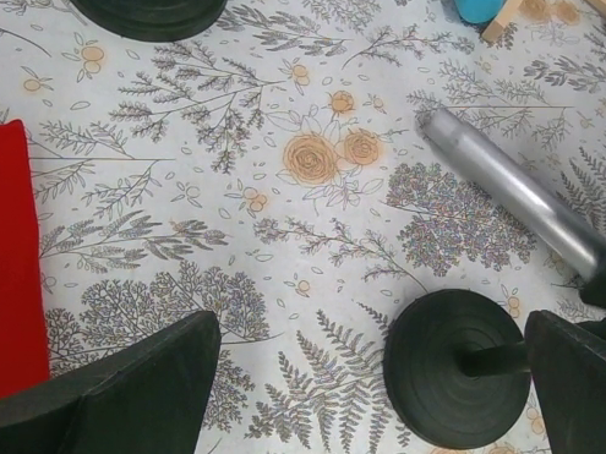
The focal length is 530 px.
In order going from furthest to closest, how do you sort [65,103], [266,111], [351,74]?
[351,74] → [266,111] → [65,103]

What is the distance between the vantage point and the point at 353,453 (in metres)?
0.33

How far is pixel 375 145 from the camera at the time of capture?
398 mm

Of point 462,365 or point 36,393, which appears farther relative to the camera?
point 462,365

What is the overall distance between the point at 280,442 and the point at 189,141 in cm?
20.3

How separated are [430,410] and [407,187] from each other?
16.2 centimetres

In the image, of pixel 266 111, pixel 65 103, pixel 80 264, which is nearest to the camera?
pixel 80 264

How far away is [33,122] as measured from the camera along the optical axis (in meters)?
0.35

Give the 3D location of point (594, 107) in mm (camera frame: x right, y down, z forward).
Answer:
(273, -114, 462)

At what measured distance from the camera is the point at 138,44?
0.38 metres

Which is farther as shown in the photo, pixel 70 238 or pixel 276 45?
pixel 276 45

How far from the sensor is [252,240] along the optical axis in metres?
0.35

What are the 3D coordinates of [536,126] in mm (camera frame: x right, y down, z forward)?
(205, -89, 440)

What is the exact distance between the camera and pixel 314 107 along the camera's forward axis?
0.40 meters

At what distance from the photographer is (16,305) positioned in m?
0.30

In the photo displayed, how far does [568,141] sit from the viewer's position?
1.453ft

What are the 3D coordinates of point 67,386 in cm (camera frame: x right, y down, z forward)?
(-3.9, 2.7, 9.5)

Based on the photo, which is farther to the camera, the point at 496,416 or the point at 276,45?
the point at 276,45

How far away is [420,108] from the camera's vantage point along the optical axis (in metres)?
0.42

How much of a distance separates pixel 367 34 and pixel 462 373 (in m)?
0.27

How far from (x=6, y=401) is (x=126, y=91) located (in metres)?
0.31

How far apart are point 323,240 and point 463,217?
0.11 metres

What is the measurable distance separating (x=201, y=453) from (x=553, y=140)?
1.218 ft
